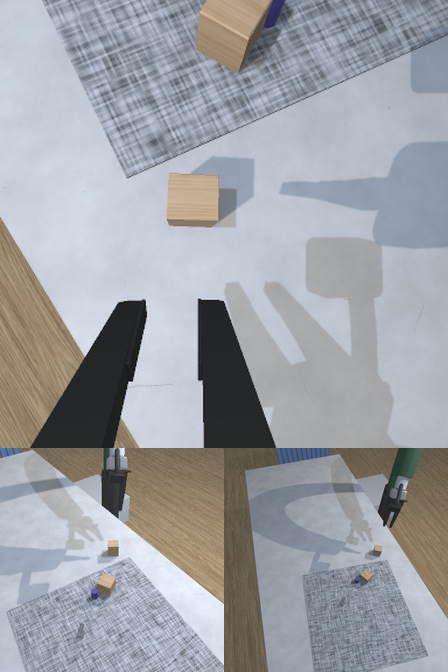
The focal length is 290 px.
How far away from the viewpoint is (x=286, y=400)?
9.14 inches

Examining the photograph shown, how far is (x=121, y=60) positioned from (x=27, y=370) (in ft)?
3.649

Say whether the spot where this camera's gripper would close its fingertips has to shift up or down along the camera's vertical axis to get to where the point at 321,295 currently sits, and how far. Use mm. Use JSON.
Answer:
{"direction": "down", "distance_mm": 28}

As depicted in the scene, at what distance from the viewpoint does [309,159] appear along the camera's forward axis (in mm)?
257

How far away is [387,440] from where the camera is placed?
24.0 cm

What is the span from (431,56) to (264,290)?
26.4 centimetres

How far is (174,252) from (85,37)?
0.634ft

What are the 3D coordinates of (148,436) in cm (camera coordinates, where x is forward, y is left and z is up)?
(21.4, 5.6, -15.8)

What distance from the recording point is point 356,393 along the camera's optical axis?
9.48 inches

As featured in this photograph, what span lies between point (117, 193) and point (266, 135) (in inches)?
5.26

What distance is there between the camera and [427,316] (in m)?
0.257

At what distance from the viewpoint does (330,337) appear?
0.243 meters

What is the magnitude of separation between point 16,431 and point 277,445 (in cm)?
113.0

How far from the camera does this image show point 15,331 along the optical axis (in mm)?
955

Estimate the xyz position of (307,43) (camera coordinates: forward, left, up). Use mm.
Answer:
(266, -73, 159)

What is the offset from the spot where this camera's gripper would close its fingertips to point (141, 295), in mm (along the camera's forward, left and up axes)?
(120, 45, -26)

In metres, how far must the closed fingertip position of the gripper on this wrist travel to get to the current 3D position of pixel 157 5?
0.265

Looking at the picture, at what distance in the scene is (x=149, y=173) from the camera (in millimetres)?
236

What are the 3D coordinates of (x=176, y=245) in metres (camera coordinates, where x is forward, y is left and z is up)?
(0.233, 0.038, -0.017)

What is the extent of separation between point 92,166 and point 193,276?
0.119 m

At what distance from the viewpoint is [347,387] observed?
24.0 centimetres

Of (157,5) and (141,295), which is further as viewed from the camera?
(157,5)
